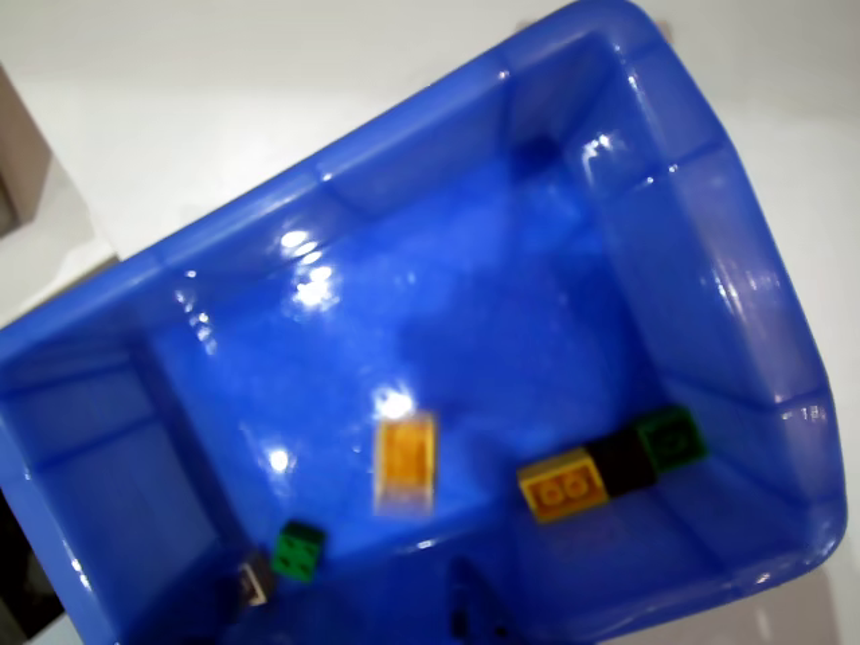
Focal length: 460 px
Question: 59 millimetres of clearance, enough for the blurred yellow-orange brick at (405,462)? True or false?
Answer: True

Question: From this vantage point, how far off is the blue bin at (726,296)?
Answer: 111 millimetres

Question: Length of the blurred yellow-orange brick at (405,462)?
Answer: 40 millimetres

